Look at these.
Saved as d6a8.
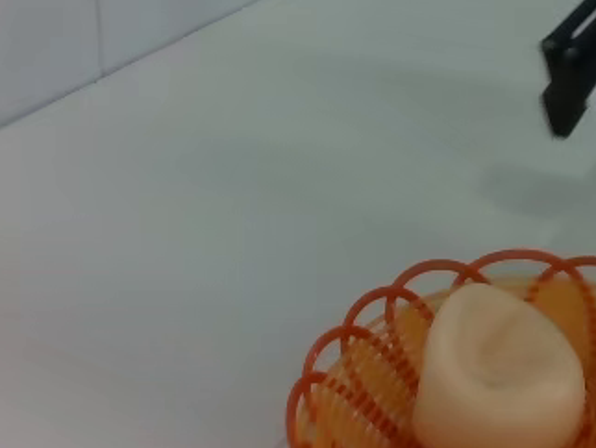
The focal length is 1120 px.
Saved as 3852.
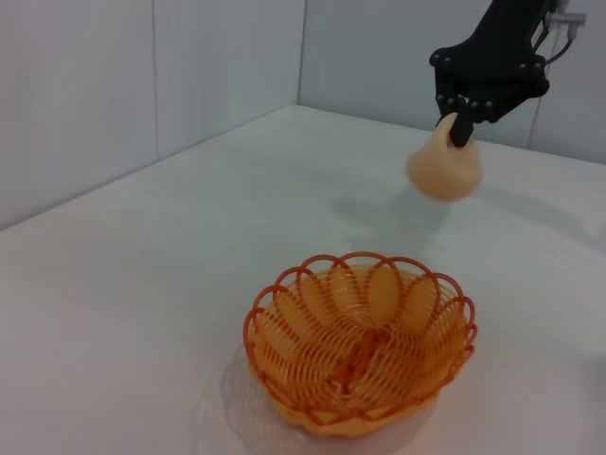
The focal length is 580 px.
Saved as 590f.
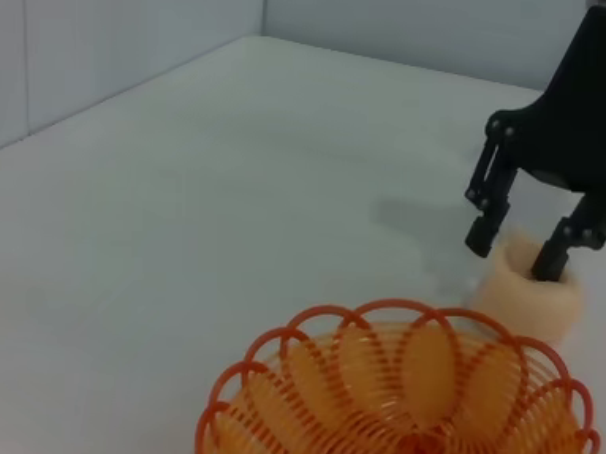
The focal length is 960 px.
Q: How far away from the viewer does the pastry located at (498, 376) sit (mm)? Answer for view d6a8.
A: 345
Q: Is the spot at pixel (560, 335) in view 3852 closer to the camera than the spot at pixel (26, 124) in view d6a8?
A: Yes
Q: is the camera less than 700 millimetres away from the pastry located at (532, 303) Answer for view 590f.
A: Yes
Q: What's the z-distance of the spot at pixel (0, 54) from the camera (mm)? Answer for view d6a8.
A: 589
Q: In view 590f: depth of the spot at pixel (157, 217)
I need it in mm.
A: 545
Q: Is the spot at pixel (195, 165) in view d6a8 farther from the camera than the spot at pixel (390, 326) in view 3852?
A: Yes
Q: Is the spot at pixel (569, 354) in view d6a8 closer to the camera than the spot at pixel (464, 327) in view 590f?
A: Yes
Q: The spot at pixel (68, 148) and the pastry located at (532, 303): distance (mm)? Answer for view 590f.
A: 323
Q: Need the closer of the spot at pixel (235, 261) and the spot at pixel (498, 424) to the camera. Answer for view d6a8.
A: spot at pixel (498, 424)
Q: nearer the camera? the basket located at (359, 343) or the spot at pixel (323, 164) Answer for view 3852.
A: basket located at (359, 343)
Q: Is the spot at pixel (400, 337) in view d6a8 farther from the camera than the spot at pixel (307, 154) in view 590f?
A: No
